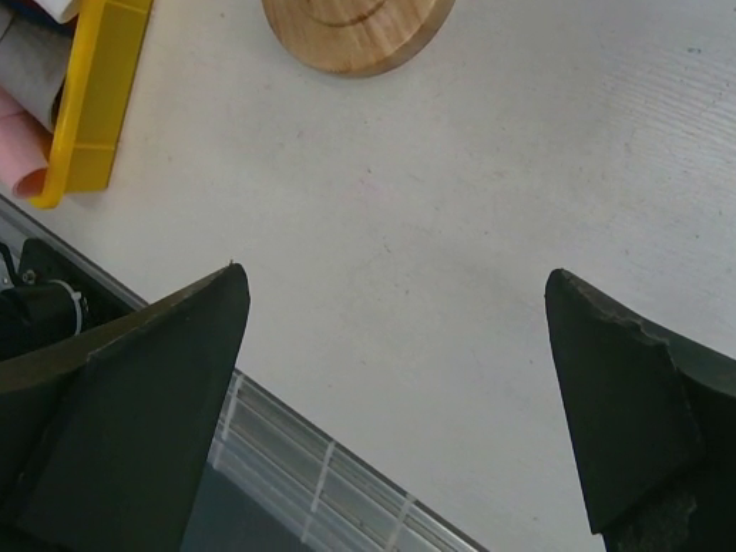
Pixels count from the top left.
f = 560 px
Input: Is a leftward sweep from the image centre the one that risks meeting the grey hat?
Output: yes
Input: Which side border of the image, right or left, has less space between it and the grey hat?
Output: left
